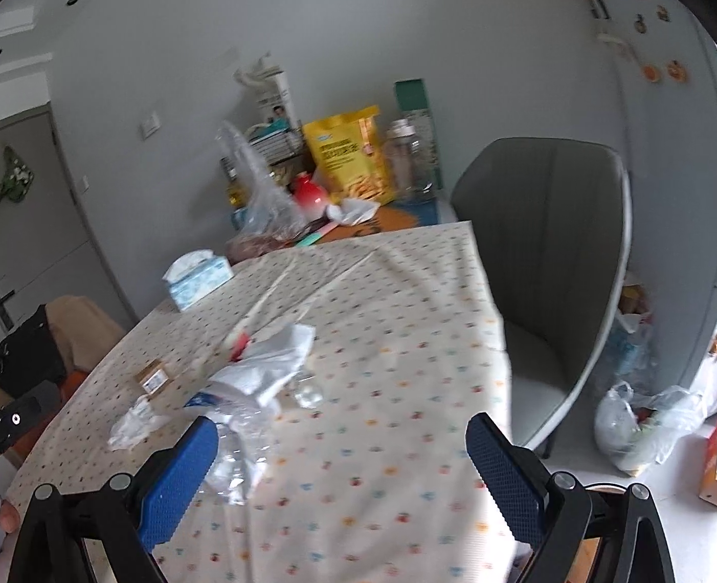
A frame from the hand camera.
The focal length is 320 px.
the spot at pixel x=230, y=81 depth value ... 90.5 centimetres
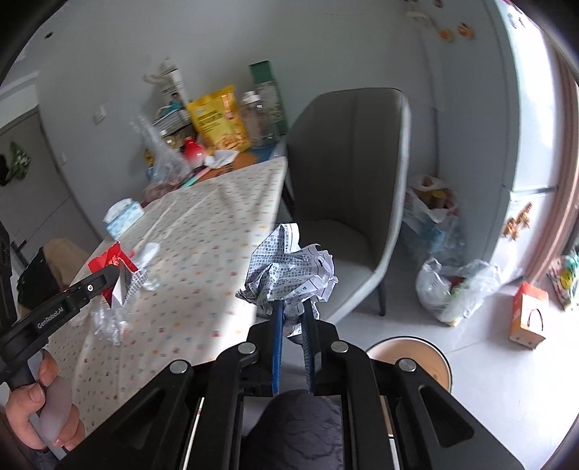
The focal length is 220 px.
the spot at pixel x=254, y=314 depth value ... 25.9 centimetres
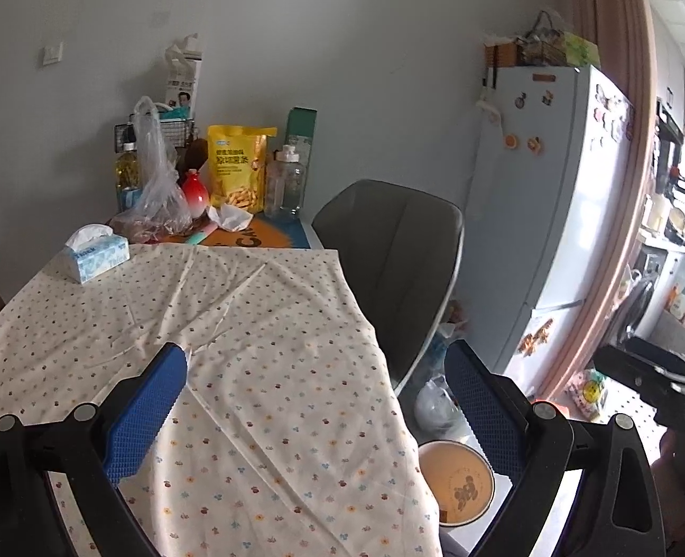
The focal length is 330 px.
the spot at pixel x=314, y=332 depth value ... 51.8 centimetres
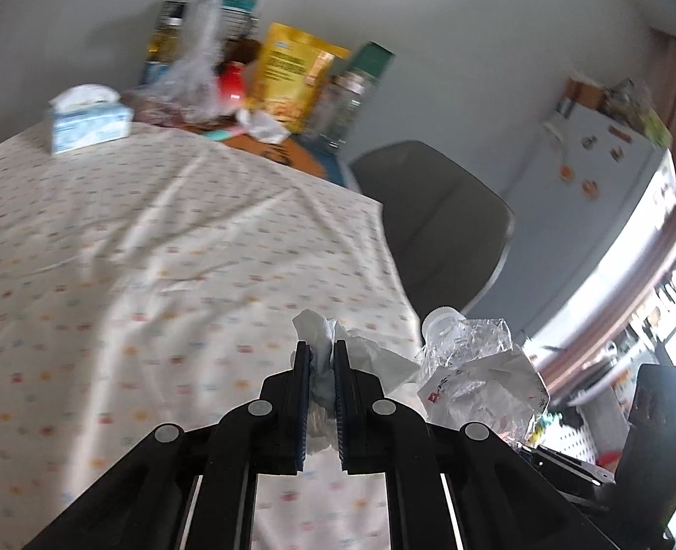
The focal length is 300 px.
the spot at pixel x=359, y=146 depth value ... 97.2 centimetres
